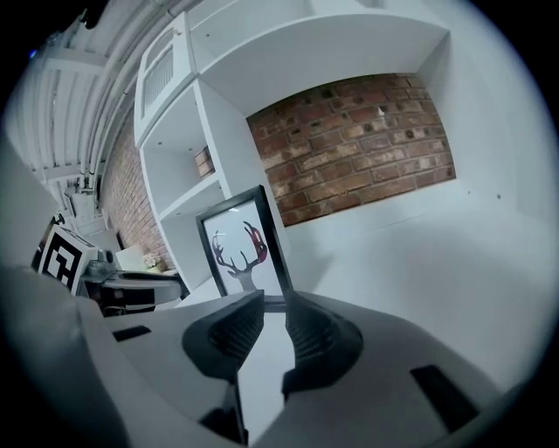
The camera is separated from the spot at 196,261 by 38.1 cm.
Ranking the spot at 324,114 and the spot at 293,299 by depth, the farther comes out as the spot at 324,114.
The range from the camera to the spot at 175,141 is 32.3 cm.
